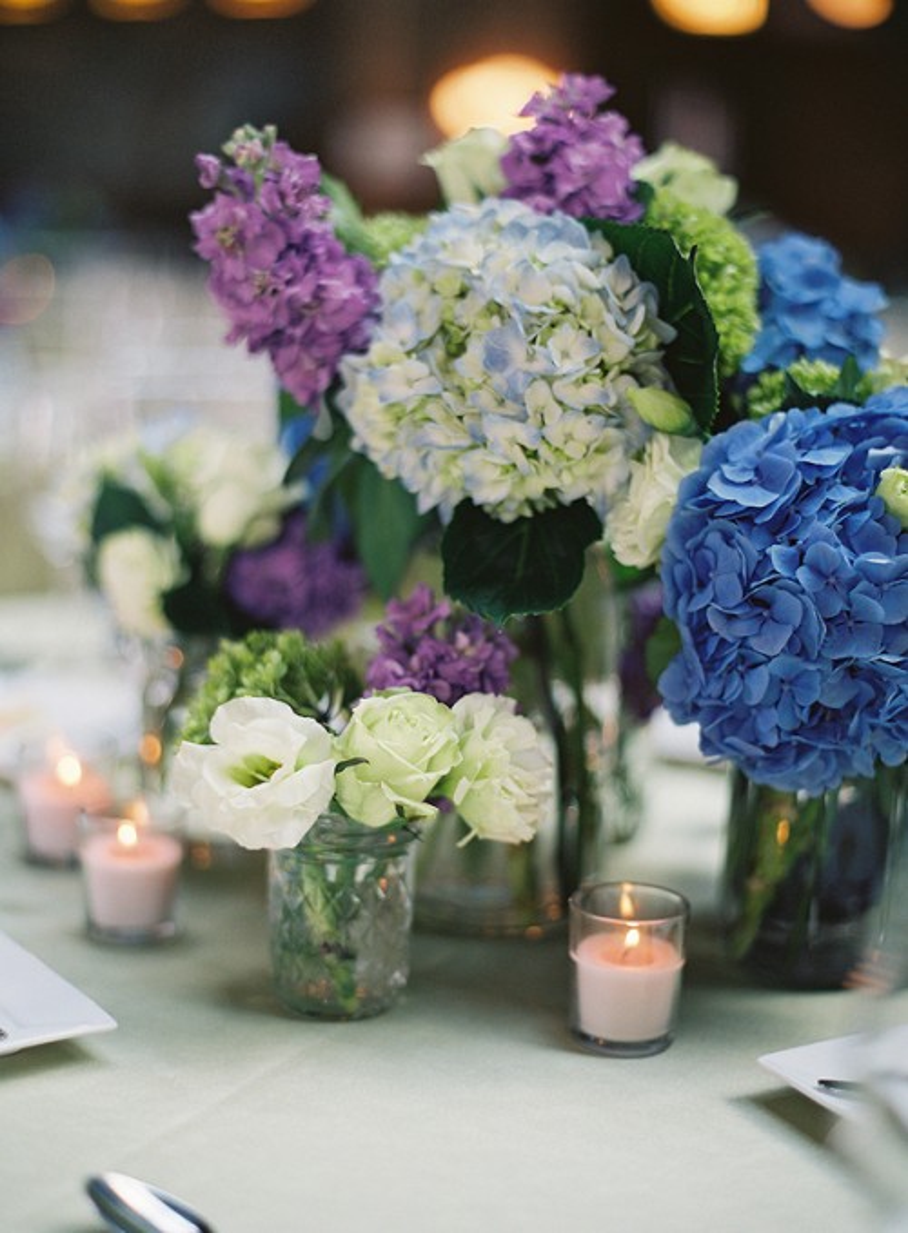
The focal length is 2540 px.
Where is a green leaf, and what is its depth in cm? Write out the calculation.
Position in the image: (674, 311)
Edge pixels: (636, 224), (714, 416)
Apparent span = √((714 - 636)² + (416 - 224)²) = 207 px
Real span ≈ 8.7 cm
Distance = focal length × real span / apparent span = 2540 × 8.7 / 207 = 106.8 cm
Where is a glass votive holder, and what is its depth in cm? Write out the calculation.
Position in the image: (627, 966)
Edge pixels: (623, 1055), (631, 883)
Apparent span = √((631 - 623)² + (1055 - 883)²) = 172 px
Real span ≈ 7.1 cm
Distance = focal length × real span / apparent span = 2540 × 7.1 / 172 = 104.8 cm
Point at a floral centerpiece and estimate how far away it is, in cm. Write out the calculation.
Position in the image: (585, 407)
Edge pixels: (247, 129), (901, 669)
Apparent span = √((901 - 247)² + (669 - 129)²) = 848 px
Real span ≈ 36.0 cm
Distance = focal length × real span / apparent span = 2540 × 36.0 / 848 = 107.8 cm
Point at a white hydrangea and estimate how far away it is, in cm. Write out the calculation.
Position in the image: (507, 365)
Edge pixels: (409, 489), (602, 242)
Apparent span = √((602 - 409)² + (489 - 242)²) = 313 px
Real span ≈ 13.1 cm
Distance = focal length × real span / apparent span = 2540 × 13.1 / 313 = 106.3 cm
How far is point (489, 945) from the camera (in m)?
1.160
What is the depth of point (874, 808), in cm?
110.3
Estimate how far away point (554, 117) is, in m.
1.115
